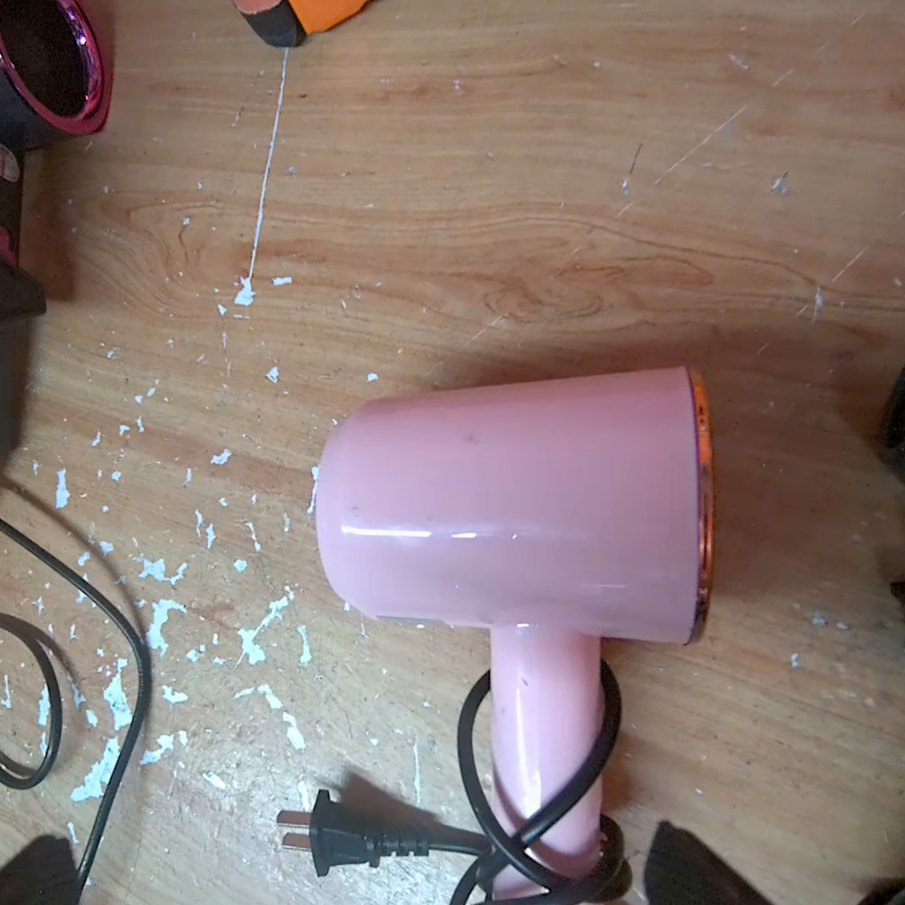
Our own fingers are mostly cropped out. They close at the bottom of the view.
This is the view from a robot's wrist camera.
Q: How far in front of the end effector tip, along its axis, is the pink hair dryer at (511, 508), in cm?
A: 8.8 centimeters
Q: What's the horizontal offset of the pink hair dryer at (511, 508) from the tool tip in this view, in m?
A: Right by 0.039 meters
